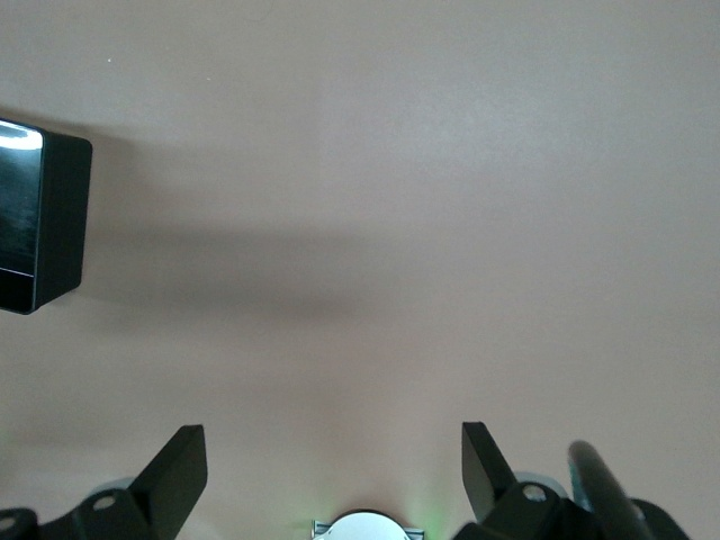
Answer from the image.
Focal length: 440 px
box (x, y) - (46, 226)
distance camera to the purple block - Purple block not visible.
